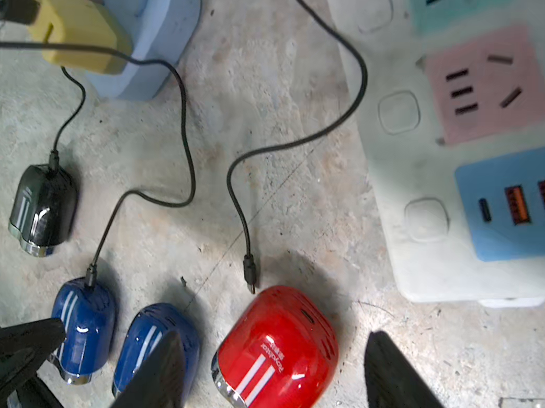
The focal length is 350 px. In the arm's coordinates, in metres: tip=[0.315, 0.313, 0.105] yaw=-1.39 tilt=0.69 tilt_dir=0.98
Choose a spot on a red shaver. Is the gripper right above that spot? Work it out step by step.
Red shaver: at (275, 362)
Where the gripper would land: (369, 258)
Offset right in the image ≈ -0.039 m
Offset up in the image ≈ -0.049 m
Image right, in the arm's axes = (cos(yaw), sin(yaw)) = (cos(-1.39), sin(-1.39)) = (0.180, -0.984)
Image up, in the arm's axes = (-sin(yaw), cos(yaw)) = (0.984, 0.180)
Move = offset right × image right + offset up × image up = -0.039 × (0.180, -0.984) + (-0.049) × (0.984, 0.180) = (-0.055, 0.030) m
Target = tip + move = (0.315, 0.313) + (-0.055, 0.030) = (0.260, 0.343) m
Distance to move = √((-0.055)² + 0.030²) = 0.063 m
Lined up (within 0.02 m)? 0.063 ≥ 0.02, so no
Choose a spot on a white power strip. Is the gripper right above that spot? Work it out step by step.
White power strip: at (463, 86)
Where the gripper would land: (369, 258)
Offset right in the image ≈ 0.042 m
Offset up in the image ≈ 0.074 m
Image right, in the arm's axes = (cos(yaw), sin(yaw)) = (cos(-1.39), sin(-1.39)) = (0.180, -0.984)
Image up, in the arm's axes = (-sin(yaw), cos(yaw)) = (0.984, 0.180)
Move = offset right × image right + offset up × image up = 0.042 × (0.180, -0.984) + 0.074 × (0.984, 0.180) = (0.080, -0.028) m
Target = tip + move = (0.315, 0.313) + (0.080, -0.028) = (0.395, 0.285) m
Distance to move = √(0.080² + (-0.028)²) = 0.085 m
Lined up (within 0.02 m)? 0.085 ≥ 0.02, so no
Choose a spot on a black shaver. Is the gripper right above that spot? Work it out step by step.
Black shaver: at (42, 209)
Where the gripper would land: (369, 258)
Offset right in the image ≈ -0.263 m
Offset up in the image ≈ 0.004 m
Image right, in the arm's axes = (cos(yaw), sin(yaw)) = (cos(-1.39), sin(-1.39)) = (0.180, -0.984)
Image up, in the arm's axes = (-sin(yaw), cos(yaw)) = (0.984, 0.180)
Move = offset right × image right + offset up × image up = -0.263 × (0.180, -0.984) + 0.004 × (0.984, 0.180) = (-0.043, 0.260) m
Target = tip + move = (0.315, 0.313) + (-0.043, 0.260) = (0.272, 0.573) m
Distance to move = √((-0.043)² + 0.260²) = 0.264 m
Lined up (within 0.02 m)? 0.264 ≥ 0.02, so no
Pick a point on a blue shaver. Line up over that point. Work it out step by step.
Blue shaver: at (83, 336)
Where the gripper would land: (369, 258)
Offset right in the image ≈ -0.211 m
Offset up in the image ≈ -0.082 m
Image right, in the arm's axes = (cos(yaw), sin(yaw)) = (cos(-1.39), sin(-1.39)) = (0.180, -0.984)
Image up, in the arm's axes = (-sin(yaw), cos(yaw)) = (0.984, 0.180)
Move = offset right × image right + offset up × image up = -0.211 × (0.180, -0.984) + (-0.082) × (0.984, 0.180) = (-0.119, 0.193) m
Target = tip + move = (0.315, 0.313) + (-0.119, 0.193) = (0.196, 0.506) m
Distance to move = √((-0.119)² + 0.193²) = 0.227 m
Lined up before the move (within 0.02 m)? 0.227 ≥ 0.02, so no
